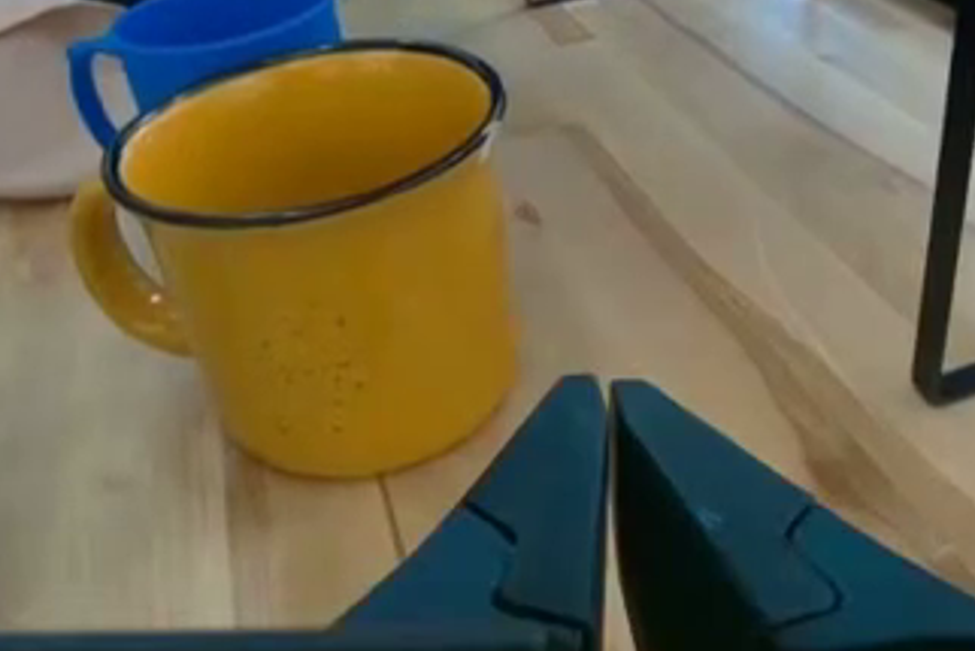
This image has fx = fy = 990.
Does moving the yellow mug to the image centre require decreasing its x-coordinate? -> no
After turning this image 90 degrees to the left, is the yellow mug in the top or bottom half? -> bottom
